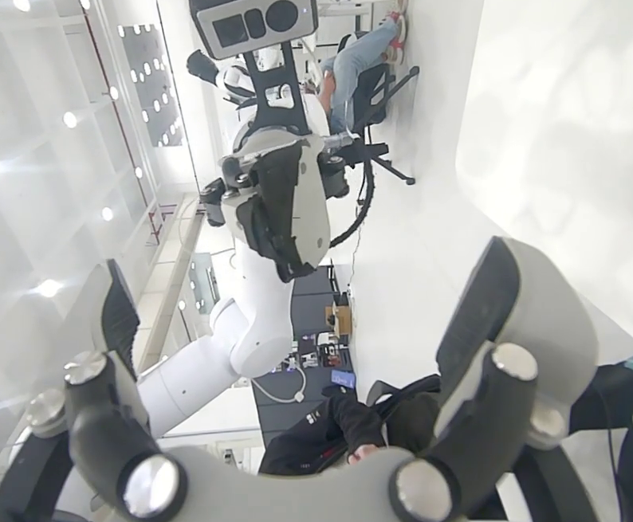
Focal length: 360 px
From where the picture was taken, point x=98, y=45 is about 566 centimeters away.
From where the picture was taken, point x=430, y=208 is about 228 centimeters away.
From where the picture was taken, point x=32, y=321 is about 429 centimeters away.
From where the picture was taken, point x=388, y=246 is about 319 centimeters away.
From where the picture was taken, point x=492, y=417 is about 7 centimeters away.
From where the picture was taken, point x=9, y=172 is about 401 centimeters away.
